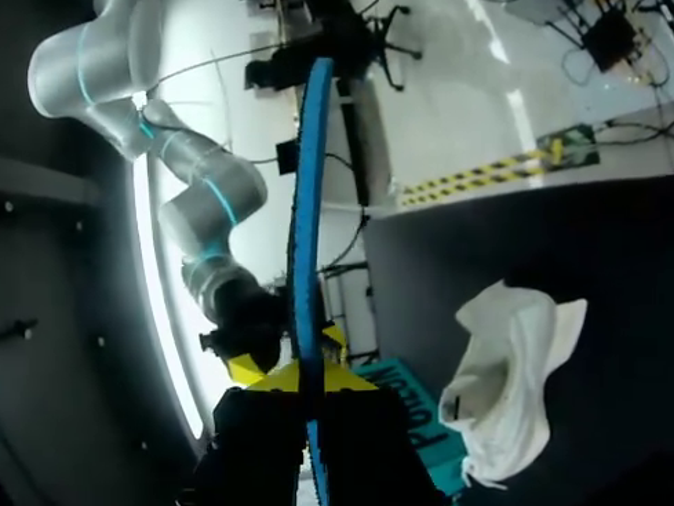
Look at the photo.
Query: closest to cam between the spot at pixel 456,55 and the light strip at 157,310?
Result: The spot at pixel 456,55
Query: From where this photo was taken, how far away is the spot at pixel 64,240?
Result: 198 cm
Query: Please estimate how far the light strip at 157,310 lies from the spot at pixel 456,55.
Result: 329 cm
Query: Please tell me the depth of the spot at pixel 157,164 as seen from the camera.
Result: 284 cm
Query: Find which of the spot at pixel 76,206 and the spot at pixel 473,170 lies farther from the camera.
Result: The spot at pixel 76,206
Query: Tell me how far into the scene the spot at pixel 288,104 sits, measured from the camera.
Result: 300 cm
